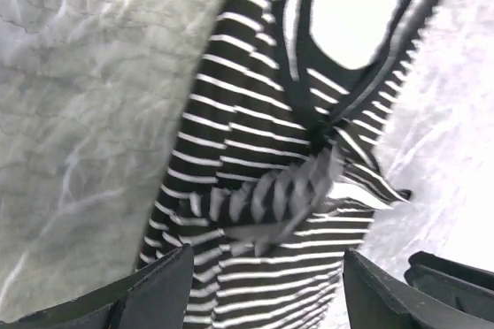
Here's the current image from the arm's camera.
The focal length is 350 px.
how far sideways is the fabric at column 274, row 187 from the tool tip

The arm's lateral step to align the jaws with the fabric at column 274, row 187 is 1 mm to the right.

Project the fingertip-to-fabric at column 274, row 187 vector onto the approach axis: how long is it?

Looking down the gripper's axis, the fingertips are behind the fabric at column 274, row 187 by 54 mm.

